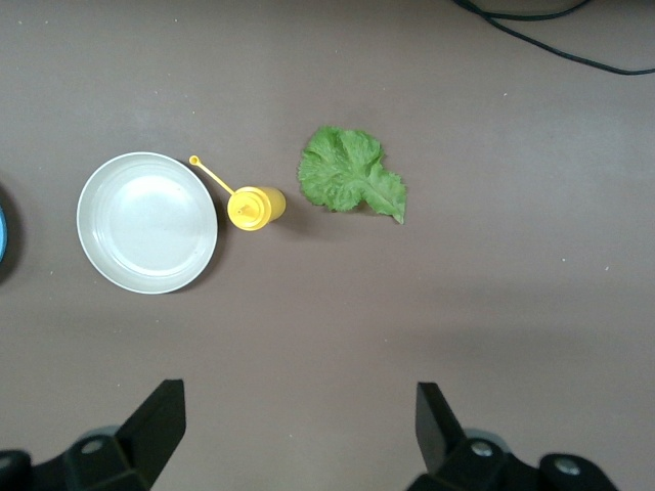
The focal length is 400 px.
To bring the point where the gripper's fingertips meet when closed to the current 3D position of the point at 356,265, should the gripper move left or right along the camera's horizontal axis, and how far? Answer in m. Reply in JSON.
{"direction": "right", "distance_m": 0.049}

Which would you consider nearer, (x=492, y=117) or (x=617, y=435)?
(x=492, y=117)

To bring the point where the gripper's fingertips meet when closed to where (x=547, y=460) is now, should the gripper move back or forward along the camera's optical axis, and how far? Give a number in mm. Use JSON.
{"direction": "back", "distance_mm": 64}

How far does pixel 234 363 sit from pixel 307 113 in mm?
385

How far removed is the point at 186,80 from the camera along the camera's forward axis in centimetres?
54.7

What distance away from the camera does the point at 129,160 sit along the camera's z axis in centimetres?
54.4

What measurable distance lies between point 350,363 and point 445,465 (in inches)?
20.17

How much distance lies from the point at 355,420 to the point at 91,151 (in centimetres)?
55.9

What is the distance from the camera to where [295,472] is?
2.049 ft

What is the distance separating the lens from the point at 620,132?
543 millimetres

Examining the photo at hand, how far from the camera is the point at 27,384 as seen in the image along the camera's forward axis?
0.614 metres

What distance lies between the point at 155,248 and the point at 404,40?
45.5 cm

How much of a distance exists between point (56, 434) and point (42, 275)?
0.258 meters

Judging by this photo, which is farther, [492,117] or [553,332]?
[553,332]

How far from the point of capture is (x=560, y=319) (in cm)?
58.1

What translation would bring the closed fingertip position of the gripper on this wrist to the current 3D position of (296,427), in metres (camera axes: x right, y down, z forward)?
(-0.042, 0.220, 0.450)

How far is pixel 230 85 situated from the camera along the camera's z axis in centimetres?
54.7

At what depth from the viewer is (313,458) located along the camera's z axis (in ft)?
2.036

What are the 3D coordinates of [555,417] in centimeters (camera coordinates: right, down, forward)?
(34.5, 26.2, 60.2)

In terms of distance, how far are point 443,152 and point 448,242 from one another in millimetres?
127

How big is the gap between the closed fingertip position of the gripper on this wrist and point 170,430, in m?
0.052

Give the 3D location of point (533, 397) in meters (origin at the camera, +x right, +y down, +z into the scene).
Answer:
(0.310, 0.229, 0.598)

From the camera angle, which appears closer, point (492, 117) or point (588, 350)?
point (492, 117)

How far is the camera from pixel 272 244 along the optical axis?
22.69 inches

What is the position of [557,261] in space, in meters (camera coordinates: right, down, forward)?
(0.329, 0.021, 0.569)
